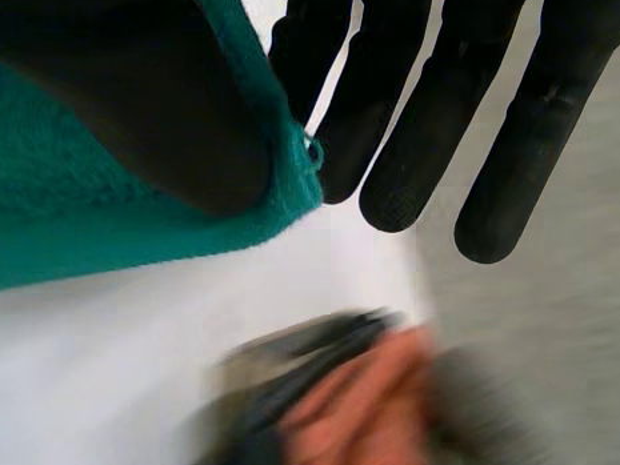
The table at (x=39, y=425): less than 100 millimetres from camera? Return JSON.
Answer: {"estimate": false}
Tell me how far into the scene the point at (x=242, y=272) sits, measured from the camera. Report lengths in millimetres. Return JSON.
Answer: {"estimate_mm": 376}
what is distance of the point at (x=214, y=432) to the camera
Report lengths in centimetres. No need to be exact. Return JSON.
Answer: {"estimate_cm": 32}
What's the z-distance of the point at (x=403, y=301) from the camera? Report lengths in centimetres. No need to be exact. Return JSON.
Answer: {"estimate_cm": 62}
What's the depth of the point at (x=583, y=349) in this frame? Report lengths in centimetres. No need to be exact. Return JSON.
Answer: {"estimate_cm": 63}
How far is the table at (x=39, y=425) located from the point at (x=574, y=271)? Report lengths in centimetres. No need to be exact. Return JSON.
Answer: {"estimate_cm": 58}
